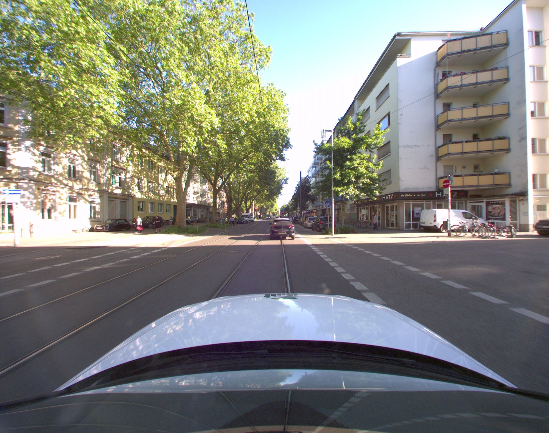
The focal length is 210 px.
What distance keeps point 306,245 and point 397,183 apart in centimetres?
1292

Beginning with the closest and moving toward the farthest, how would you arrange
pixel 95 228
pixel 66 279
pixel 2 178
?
pixel 66 279 → pixel 2 178 → pixel 95 228

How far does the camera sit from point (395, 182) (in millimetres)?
18894

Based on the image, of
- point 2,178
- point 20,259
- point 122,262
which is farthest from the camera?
point 2,178

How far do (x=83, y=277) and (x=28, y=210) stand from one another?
65.1 ft

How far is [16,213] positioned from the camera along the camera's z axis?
56.0 ft

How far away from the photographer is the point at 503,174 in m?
16.2

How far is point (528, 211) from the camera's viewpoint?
1501 cm

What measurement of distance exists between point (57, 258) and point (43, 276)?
4.47 meters

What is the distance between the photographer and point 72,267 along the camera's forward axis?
6986 mm

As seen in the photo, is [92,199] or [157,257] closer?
[157,257]

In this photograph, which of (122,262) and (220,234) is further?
(220,234)

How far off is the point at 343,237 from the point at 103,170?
94.0 ft

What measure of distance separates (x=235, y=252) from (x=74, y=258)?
23.0 feet

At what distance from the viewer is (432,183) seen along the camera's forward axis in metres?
18.1

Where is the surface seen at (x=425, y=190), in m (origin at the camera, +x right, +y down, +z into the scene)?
(12.80, -2.11, 17.90)

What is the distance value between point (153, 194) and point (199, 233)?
1965cm

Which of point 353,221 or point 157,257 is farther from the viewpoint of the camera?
point 353,221

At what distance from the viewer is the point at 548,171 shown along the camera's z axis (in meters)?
15.6

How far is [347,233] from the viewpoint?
17.1 metres

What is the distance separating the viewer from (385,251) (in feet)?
27.0

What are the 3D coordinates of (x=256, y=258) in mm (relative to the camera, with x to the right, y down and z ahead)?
(-824, 1591, 7702)

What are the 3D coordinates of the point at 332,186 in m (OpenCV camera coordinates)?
(4.50, -2.37, 17.01)
